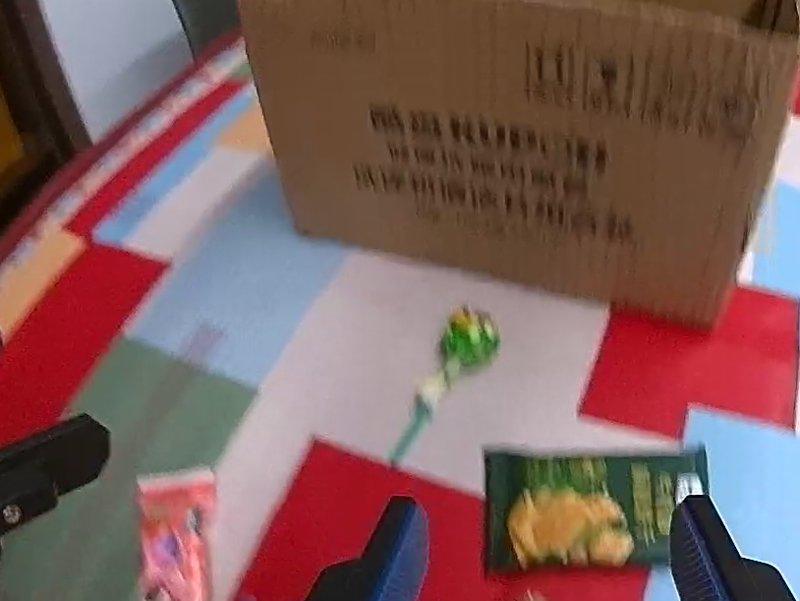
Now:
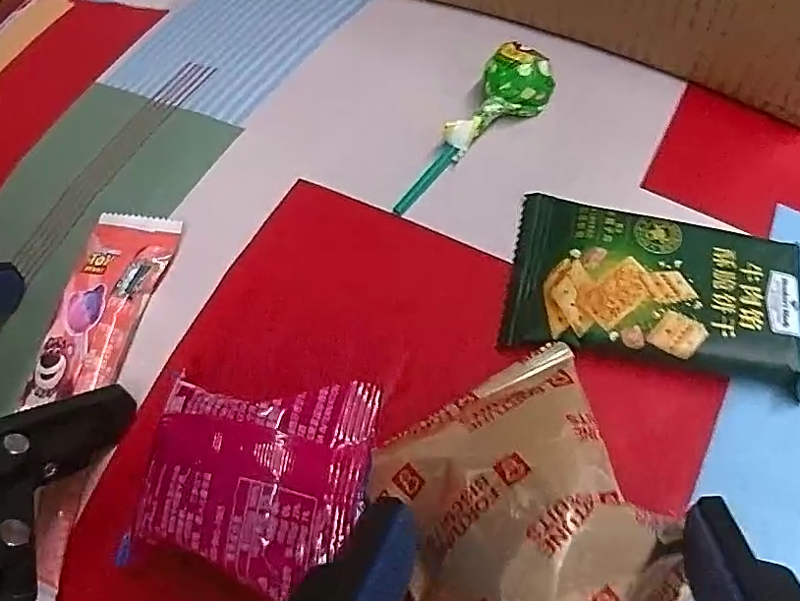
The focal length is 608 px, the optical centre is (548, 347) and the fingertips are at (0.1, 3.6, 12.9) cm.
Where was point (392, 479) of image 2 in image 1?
out of view
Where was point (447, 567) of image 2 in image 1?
out of view
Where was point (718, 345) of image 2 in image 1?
[643, 551]
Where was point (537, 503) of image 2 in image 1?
out of view
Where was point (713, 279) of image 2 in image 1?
[633, 497]
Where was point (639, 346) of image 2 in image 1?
[584, 562]
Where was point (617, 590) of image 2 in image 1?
out of view
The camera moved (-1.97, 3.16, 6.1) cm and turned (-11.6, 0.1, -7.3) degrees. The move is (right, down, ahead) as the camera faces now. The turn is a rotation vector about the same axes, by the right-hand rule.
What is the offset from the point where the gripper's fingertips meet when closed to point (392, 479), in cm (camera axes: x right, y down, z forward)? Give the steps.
In image 1: out of view, so can't triangulate
Estimated depth ~ 12.6 cm
Right of the camera ~ -3.4 cm
Down from the camera ~ 2.9 cm
Offset = (right, down, depth) - fingertips = (-3.4, 2.9, 12.6) - (0.1, 3.6, 12.9) = (-3.5, -0.7, -0.3) cm
Would closing now pinch that exact spot? maybe
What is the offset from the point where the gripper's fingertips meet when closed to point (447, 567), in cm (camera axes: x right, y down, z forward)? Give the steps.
In image 1: out of view, so can't triangulate
Estimated depth ~ 11.4 cm
Right of the camera ~ -2.0 cm
Down from the camera ~ 4.4 cm
Offset = (right, down, depth) - fingertips = (-2.0, 4.4, 11.4) - (0.1, 3.6, 12.9) = (-2.1, 0.8, -1.5) cm
Would closing now pinch that exact spot? maybe
